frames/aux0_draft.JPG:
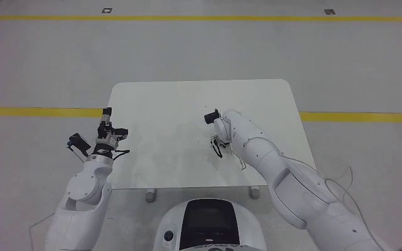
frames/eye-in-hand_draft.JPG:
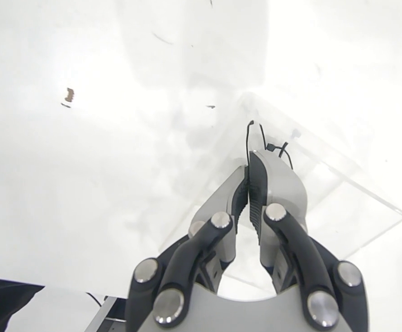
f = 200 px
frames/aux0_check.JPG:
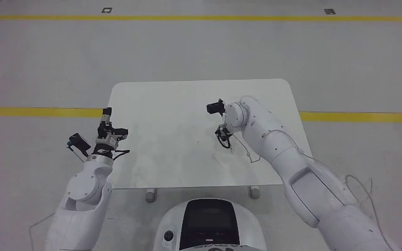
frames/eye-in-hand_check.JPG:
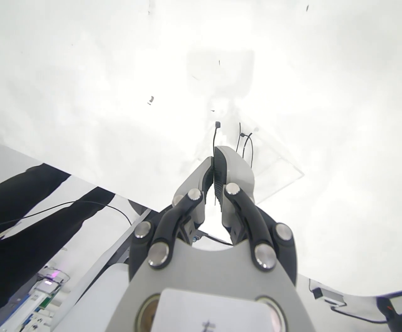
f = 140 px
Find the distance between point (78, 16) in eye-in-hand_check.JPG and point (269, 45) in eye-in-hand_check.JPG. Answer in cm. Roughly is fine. 19cm.
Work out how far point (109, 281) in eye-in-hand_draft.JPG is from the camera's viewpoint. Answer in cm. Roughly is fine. 23cm.
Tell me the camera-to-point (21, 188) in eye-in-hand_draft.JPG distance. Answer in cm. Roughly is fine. 17cm.
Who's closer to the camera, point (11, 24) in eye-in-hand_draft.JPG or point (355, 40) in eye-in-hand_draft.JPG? Point (355, 40) in eye-in-hand_draft.JPG.
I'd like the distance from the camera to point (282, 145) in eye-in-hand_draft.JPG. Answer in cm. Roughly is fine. 12cm.
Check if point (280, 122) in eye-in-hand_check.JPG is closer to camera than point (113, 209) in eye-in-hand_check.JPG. Yes.
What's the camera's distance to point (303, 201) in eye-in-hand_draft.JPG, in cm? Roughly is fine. 9cm.
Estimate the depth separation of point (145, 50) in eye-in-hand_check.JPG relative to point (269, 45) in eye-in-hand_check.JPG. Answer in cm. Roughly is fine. 2cm.
